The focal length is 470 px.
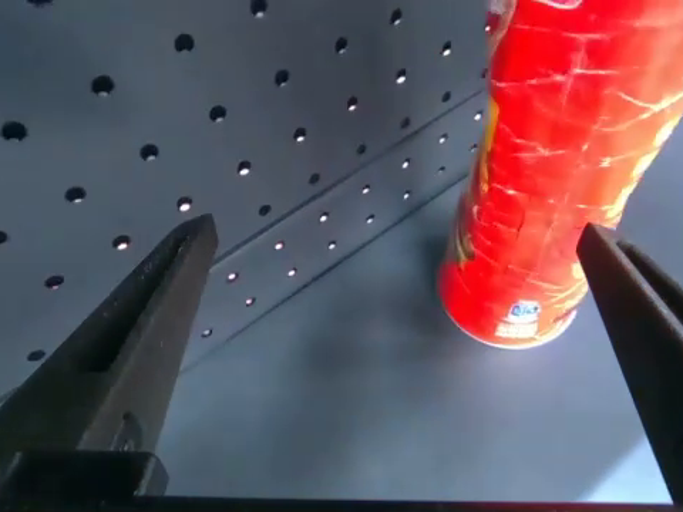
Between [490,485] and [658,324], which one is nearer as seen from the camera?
[658,324]

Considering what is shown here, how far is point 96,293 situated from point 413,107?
0.15 metres

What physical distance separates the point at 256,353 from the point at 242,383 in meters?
0.02

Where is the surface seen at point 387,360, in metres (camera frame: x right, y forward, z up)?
(0.023, 0.226, -0.051)

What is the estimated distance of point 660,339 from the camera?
0.292 feet

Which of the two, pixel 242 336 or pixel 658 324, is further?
pixel 242 336

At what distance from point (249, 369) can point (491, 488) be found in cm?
12.2

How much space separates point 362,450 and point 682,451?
0.471 ft

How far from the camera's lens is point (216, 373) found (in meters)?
0.23

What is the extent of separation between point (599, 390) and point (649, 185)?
145mm

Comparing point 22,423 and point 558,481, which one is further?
point 558,481

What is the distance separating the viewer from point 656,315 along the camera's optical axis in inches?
3.58

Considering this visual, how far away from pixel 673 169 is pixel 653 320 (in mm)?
254

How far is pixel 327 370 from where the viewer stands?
225 mm

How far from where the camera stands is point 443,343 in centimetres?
23.0

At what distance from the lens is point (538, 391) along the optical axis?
216 mm

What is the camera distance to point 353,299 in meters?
0.24

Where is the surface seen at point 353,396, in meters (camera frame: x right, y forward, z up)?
(0.006, 0.218, -0.066)

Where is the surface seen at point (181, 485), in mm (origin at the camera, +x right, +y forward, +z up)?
(-70, 204, -101)

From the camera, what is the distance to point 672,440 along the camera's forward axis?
8.5 centimetres

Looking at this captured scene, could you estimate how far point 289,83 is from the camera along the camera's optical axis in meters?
0.17
